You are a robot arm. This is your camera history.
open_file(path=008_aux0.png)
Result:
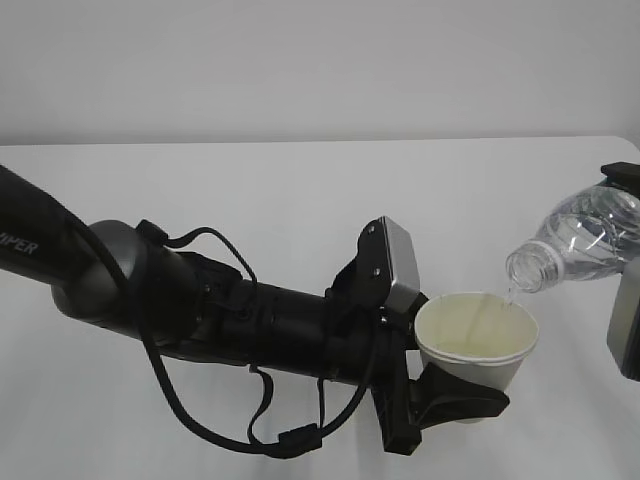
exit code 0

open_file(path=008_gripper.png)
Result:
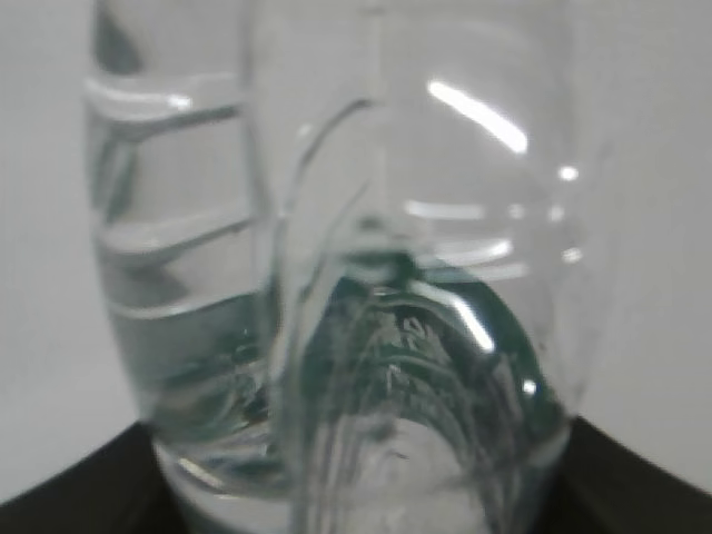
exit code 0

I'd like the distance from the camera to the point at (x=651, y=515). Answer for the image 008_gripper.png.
6.0 cm
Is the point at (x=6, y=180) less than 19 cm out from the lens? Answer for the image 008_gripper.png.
nope
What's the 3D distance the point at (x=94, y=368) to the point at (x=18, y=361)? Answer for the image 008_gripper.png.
5.8 cm
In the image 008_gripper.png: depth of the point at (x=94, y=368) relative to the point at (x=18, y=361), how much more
5.5 cm
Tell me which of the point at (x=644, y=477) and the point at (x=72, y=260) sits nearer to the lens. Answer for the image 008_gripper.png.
the point at (x=644, y=477)
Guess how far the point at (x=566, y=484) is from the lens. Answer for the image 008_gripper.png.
6.8 cm
